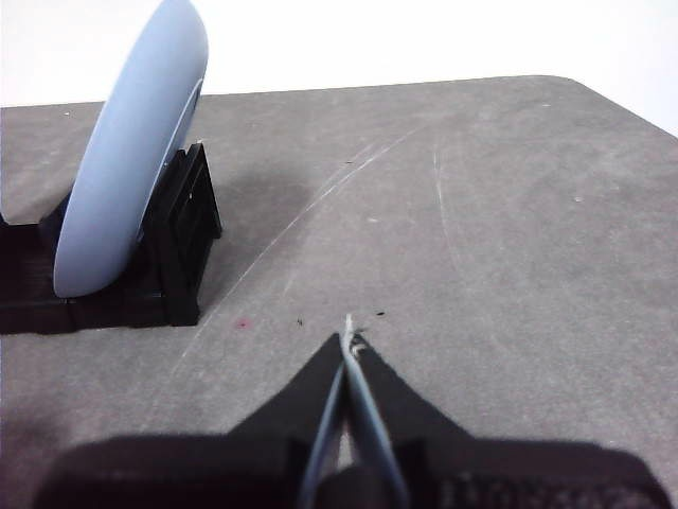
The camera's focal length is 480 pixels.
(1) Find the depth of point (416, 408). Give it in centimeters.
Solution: 8.9 cm
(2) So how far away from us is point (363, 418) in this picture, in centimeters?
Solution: 9.5 cm
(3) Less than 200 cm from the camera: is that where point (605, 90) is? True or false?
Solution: true
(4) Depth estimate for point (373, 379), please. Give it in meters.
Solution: 0.100 m
